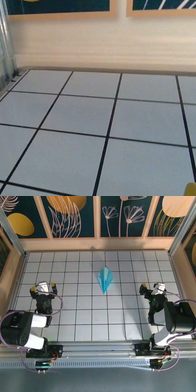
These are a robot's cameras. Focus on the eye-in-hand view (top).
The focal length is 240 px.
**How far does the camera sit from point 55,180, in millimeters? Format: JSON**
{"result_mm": 258}

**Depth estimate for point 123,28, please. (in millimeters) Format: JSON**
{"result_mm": 475}

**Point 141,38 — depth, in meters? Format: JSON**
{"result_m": 0.479}

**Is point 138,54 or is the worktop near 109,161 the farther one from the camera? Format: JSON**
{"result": "point 138,54"}

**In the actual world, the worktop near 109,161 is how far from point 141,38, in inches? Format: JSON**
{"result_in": 11.0}

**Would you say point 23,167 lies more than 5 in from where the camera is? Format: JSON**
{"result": true}

